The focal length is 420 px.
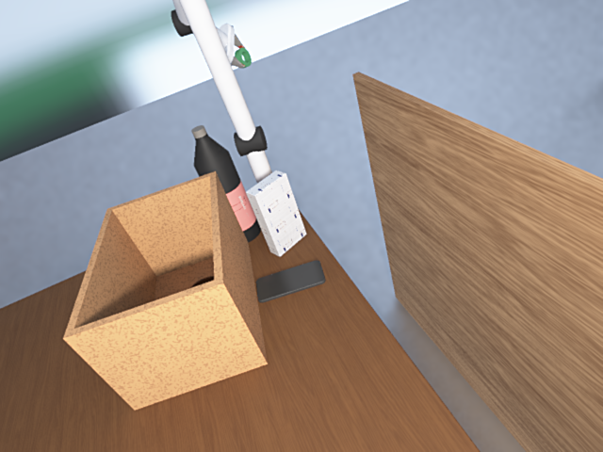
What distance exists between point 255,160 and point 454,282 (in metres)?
0.637

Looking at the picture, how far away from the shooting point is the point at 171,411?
2.449ft

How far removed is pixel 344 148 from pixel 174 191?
2.060 meters

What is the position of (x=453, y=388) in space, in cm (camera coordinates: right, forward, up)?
(50.7, 138.8, -54.1)

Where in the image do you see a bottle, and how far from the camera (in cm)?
(228, 179), 97.2 cm

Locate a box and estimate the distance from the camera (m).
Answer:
(277,212), 0.950 m

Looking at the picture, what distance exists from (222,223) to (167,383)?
0.307 meters

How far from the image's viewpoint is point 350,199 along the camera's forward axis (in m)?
2.380

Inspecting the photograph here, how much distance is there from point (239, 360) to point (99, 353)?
0.759 feet

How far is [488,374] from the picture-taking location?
1203 mm

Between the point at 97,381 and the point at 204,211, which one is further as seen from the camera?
the point at 204,211

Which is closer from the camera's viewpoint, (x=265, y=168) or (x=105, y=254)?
(x=105, y=254)

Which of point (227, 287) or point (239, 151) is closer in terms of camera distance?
point (227, 287)

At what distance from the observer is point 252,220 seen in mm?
1061

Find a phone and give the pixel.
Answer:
[289,281]

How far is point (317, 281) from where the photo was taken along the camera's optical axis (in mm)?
892

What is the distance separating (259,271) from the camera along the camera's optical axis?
38.51 inches

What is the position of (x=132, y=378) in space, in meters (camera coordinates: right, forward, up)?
(-0.292, 0.721, -0.263)

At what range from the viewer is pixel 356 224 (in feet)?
7.182

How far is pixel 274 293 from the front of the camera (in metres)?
0.898
